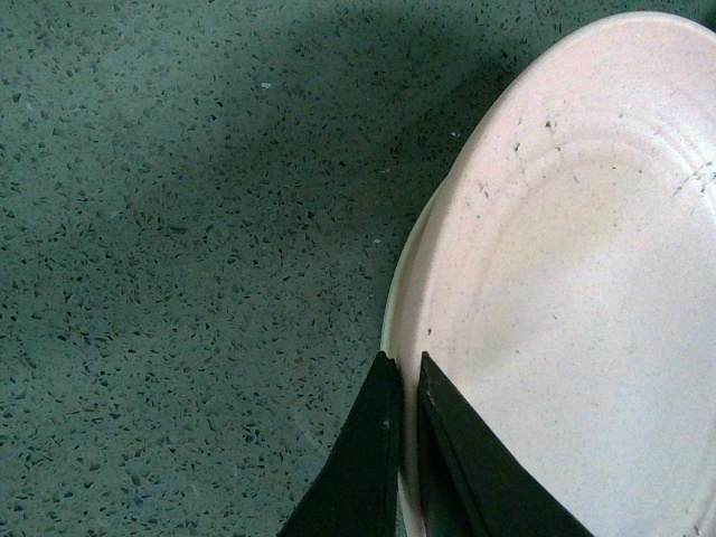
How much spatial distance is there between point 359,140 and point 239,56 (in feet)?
0.192

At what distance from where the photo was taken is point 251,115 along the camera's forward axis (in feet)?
0.586

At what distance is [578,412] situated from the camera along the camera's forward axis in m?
0.140

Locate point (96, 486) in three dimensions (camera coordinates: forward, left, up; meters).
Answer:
(0.154, 0.091, -0.073)

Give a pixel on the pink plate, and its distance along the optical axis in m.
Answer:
(581, 281), 0.142 m

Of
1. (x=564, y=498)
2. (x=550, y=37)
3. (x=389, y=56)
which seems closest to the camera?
(x=564, y=498)

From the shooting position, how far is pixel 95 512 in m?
0.153

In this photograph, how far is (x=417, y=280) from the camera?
0.090m

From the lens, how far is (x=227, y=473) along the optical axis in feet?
0.550

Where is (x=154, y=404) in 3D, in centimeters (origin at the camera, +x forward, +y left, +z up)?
(16.1, 7.3, -4.7)

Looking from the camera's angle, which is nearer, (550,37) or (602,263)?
(602,263)

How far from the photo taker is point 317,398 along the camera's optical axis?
180 millimetres

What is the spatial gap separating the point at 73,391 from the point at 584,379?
0.562 feet

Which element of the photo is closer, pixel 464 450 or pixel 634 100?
pixel 464 450

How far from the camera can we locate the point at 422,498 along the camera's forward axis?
3.15 inches

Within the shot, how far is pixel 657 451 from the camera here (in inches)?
6.23

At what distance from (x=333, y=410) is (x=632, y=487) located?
0.361 ft

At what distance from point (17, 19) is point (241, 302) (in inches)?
4.95
